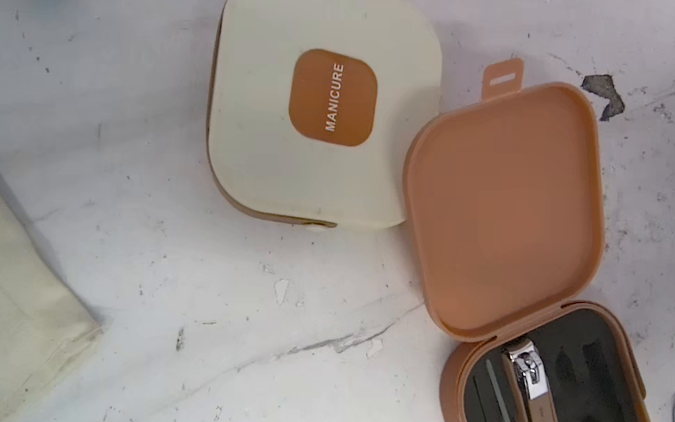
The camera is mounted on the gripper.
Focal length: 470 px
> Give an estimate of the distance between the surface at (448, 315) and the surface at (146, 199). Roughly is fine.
Approximately 0.15 m.
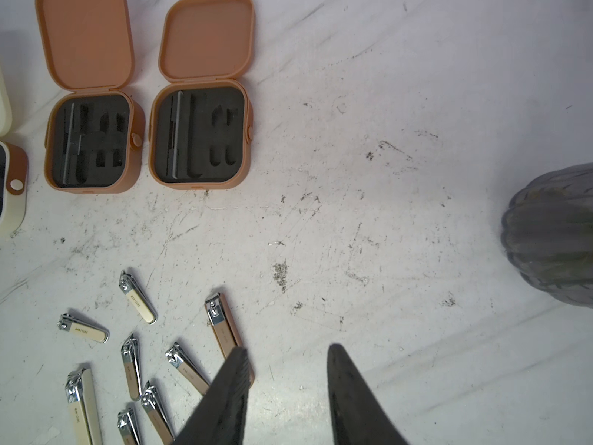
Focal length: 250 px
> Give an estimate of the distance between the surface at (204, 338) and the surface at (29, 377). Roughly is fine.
Approximately 0.21 m.
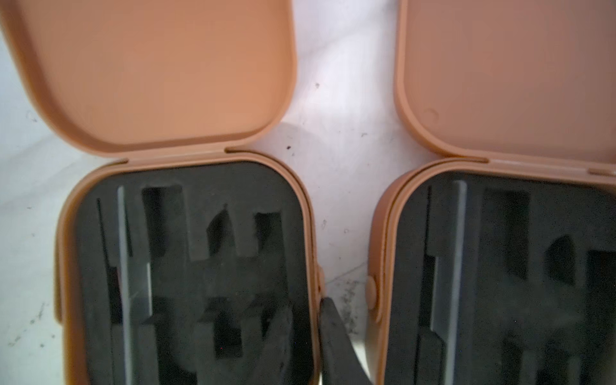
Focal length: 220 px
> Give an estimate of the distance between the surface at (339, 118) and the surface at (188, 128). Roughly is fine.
Approximately 0.07 m.
